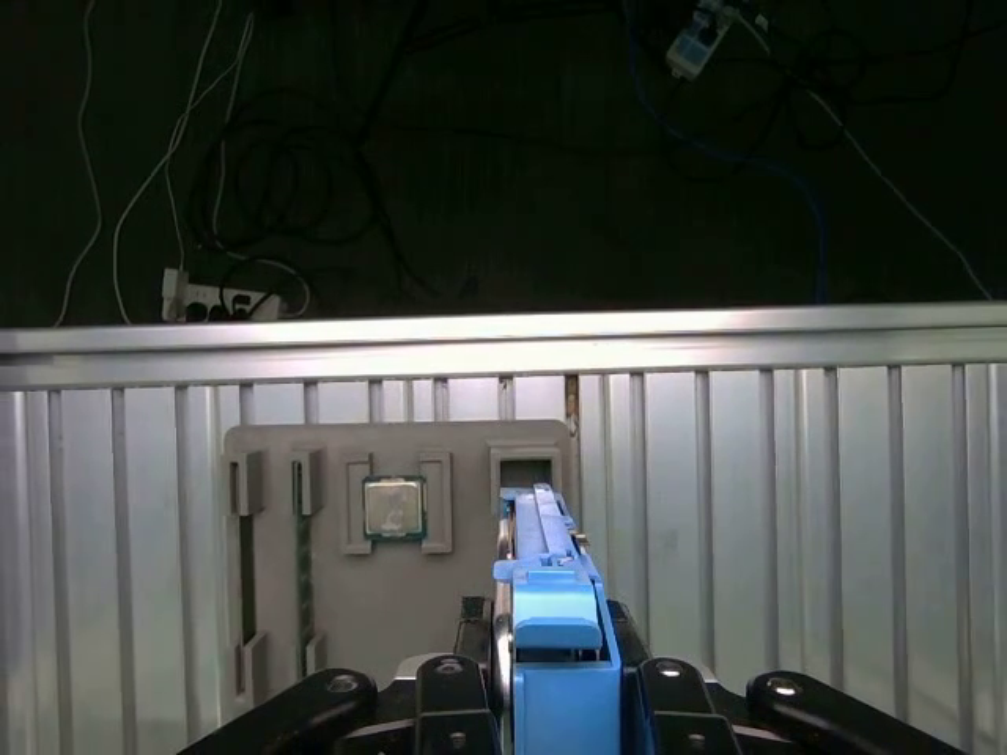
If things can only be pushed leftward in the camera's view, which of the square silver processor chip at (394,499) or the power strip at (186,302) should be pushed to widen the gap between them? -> the power strip
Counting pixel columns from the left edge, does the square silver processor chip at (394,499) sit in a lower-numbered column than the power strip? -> no
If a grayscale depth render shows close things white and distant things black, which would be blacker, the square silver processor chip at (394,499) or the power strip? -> the power strip
